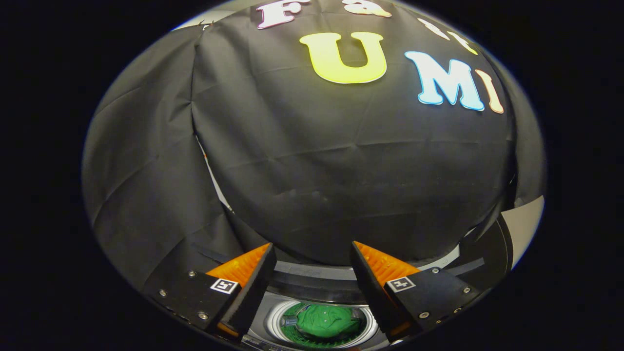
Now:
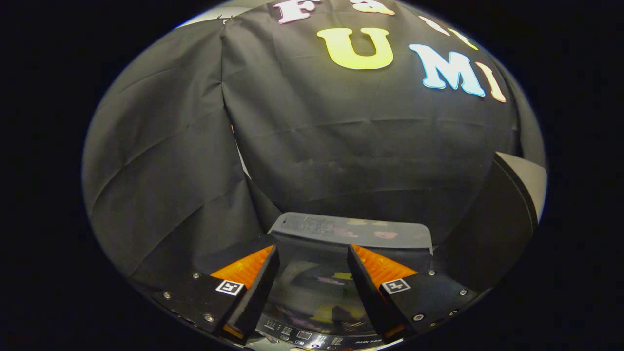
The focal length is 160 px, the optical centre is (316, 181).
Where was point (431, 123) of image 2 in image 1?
[424, 145]
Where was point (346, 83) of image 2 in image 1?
[331, 101]
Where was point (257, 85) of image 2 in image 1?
[230, 105]
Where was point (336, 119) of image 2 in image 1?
[318, 144]
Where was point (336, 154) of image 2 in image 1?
[320, 183]
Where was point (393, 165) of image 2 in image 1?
[382, 192]
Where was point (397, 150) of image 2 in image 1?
[386, 176]
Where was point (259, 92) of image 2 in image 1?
[231, 115]
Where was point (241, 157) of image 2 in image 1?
[218, 188]
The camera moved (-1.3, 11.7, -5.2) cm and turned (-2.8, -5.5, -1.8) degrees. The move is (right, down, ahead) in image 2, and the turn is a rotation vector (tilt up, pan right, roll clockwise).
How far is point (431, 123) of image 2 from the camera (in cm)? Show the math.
In image 1: (424, 145)
Lens distortion: too large to triangulate
Estimated depth ≈ 53.1 cm
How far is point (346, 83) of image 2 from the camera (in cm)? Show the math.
In image 1: (331, 101)
Lens distortion: too large to triangulate
Estimated depth ≈ 54.2 cm
